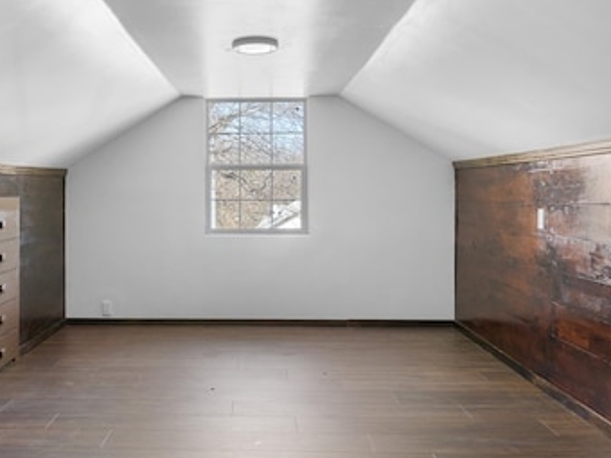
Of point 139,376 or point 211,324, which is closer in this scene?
point 139,376

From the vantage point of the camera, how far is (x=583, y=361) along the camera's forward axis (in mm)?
3528

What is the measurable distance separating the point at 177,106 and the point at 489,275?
112 inches

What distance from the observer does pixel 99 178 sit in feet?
17.7

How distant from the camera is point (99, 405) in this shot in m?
3.45

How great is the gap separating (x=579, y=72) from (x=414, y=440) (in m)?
1.77

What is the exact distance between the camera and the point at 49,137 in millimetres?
4041

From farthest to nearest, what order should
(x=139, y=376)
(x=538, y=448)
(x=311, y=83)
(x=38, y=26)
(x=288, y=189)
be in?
(x=288, y=189), (x=311, y=83), (x=139, y=376), (x=538, y=448), (x=38, y=26)

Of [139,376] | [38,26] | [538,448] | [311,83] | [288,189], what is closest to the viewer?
[38,26]

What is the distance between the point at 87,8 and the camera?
99.8 inches

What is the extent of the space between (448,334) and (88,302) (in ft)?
9.91

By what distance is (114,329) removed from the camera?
210 inches

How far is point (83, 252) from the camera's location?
540 centimetres

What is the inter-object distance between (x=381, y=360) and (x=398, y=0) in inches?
104

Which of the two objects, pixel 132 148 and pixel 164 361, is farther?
pixel 132 148

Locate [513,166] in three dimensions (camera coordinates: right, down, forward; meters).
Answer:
(1.35, -0.42, 4.41)

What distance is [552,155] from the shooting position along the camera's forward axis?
3805mm

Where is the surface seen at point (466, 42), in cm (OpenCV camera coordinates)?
(70, -83, 289)

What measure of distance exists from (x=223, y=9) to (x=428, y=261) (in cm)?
344

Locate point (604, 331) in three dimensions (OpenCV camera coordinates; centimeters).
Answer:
(143, 49, 332)

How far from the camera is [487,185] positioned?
4895 millimetres

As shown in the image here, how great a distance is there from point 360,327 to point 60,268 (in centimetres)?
259
